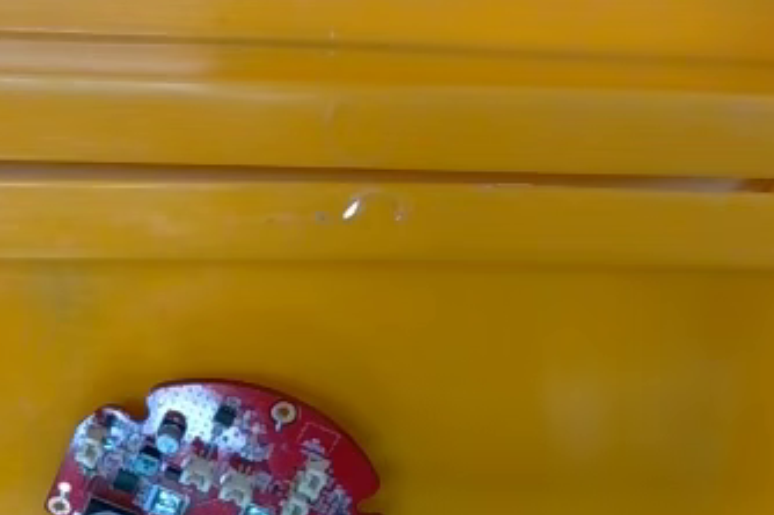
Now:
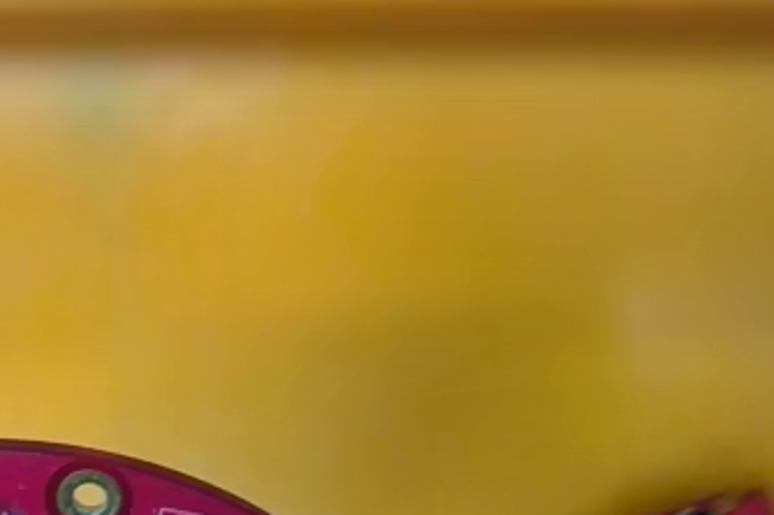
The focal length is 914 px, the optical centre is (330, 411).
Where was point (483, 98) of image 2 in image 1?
[418, 290]
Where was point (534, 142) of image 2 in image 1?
[463, 328]
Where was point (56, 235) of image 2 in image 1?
[25, 398]
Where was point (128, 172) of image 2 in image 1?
[94, 345]
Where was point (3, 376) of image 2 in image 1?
out of view
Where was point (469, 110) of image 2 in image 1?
[405, 300]
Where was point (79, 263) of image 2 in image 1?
[46, 422]
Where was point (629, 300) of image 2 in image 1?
[545, 461]
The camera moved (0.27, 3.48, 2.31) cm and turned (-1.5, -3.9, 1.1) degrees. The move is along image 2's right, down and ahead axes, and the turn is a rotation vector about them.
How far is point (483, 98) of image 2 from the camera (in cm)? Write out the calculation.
In image 1: (418, 290)
Lens distortion: small
With the camera's turn undone = (418, 290) rotated by (1.5, 3.9, -1.1) degrees = (479, 262)
Parallax in y = 262 - 98 = 164 px
Pixels from centre = 262 - 411 = -149 px
Depth = (focal length * move down - pixels from centre * move ahead) / parallax = (914 * 3.48 - (-149) * 2.31) / 164 = (3180.72 - (-344.19)) / 164 = 3524.91 / 164 = 21.5 cm
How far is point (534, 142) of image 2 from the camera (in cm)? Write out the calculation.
In image 1: (463, 328)
Lens distortion: small
With the camera's turn undone = (463, 328) rotated by (1.5, 3.9, -1.1) degrees = (526, 299)
Parallax in y = 299 - 142 = 157 px
Pixels from centre = 299 - 411 = -112 px
Depth = (focal length * move down - pixels from centre * move ahead) / parallax = (914 * 3.48 - (-112) * 2.31) / 157 = (3180.72 - (-258.72)) / 157 = 3439.44 / 157 = 21.9 cm
